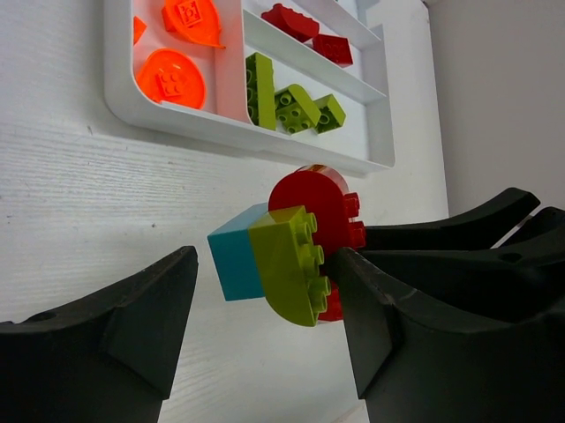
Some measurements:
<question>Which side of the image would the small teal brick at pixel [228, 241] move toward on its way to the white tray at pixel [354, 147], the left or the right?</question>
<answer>right</answer>
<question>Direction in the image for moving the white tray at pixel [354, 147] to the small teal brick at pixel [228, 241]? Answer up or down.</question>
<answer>down</answer>
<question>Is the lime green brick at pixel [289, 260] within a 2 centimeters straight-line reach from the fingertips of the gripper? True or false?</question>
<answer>true</answer>
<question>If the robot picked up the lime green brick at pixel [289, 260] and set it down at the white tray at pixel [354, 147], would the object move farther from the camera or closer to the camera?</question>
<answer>farther</answer>
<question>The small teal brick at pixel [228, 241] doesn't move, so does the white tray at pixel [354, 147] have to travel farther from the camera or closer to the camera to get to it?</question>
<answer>closer</answer>
